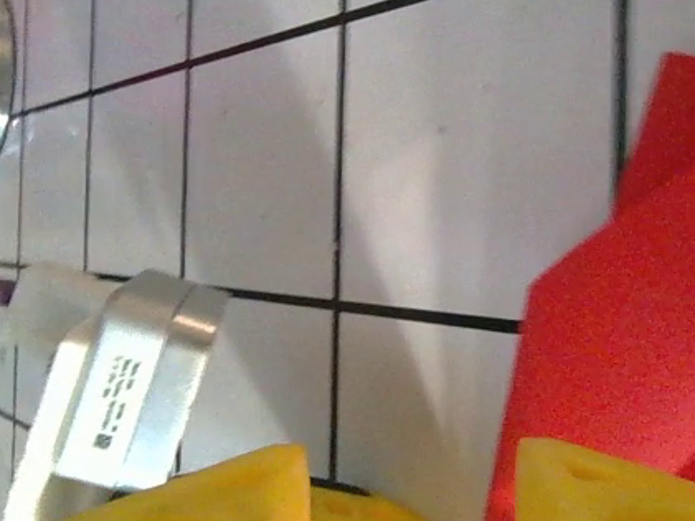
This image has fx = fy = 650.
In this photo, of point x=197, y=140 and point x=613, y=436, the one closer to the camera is point x=613, y=436.
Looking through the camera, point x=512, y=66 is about 7.0 inches away.
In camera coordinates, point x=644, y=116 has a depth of 5.9 inches.
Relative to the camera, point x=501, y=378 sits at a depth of 7.1 inches.
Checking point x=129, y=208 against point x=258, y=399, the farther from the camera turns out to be point x=129, y=208.
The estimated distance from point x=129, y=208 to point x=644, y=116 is 10.2 inches.
